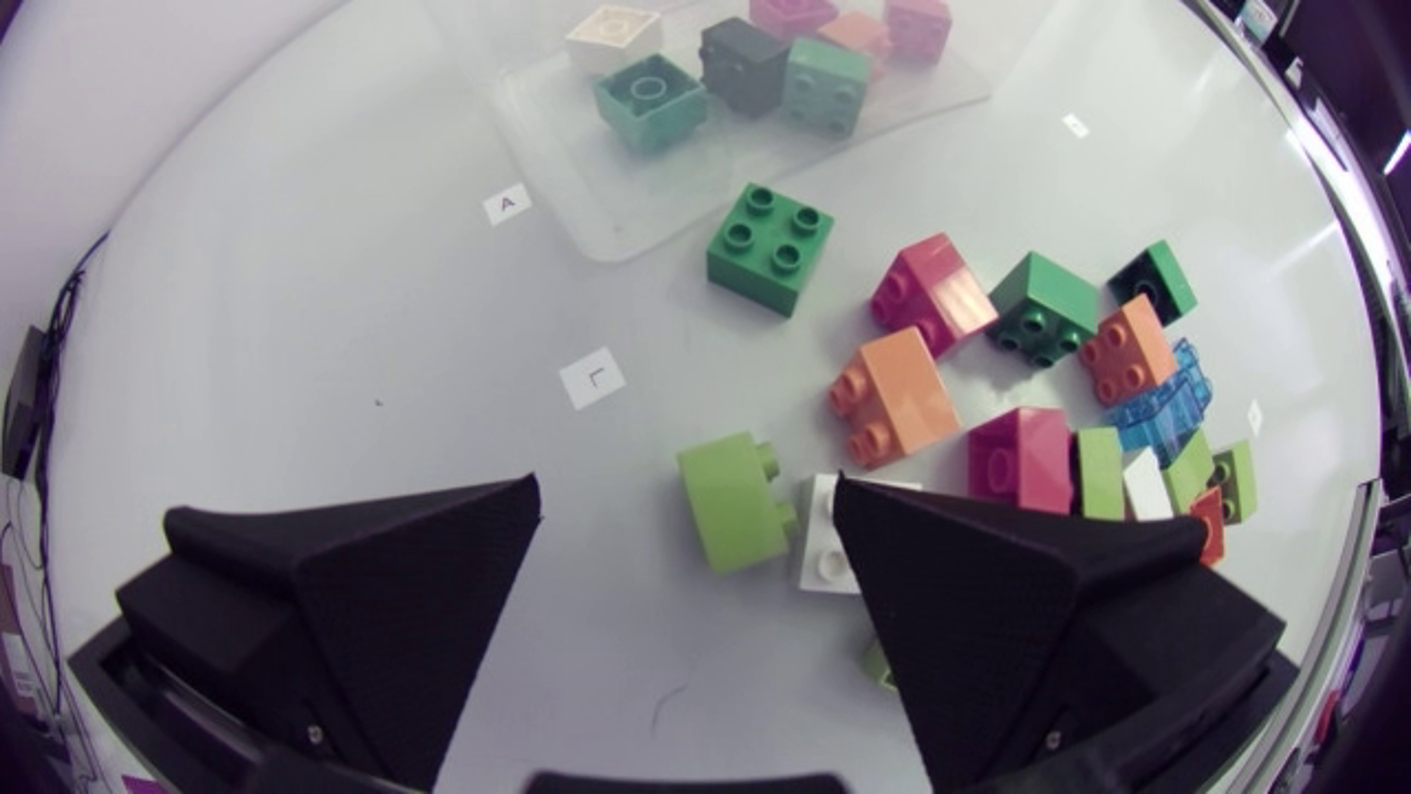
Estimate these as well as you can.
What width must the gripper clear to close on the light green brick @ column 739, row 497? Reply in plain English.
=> Approximately 2.0 centimeters.
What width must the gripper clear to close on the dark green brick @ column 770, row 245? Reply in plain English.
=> Approximately 3.1 centimeters.
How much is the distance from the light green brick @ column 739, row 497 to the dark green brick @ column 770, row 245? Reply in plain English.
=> Best guess: 7.8 centimeters.
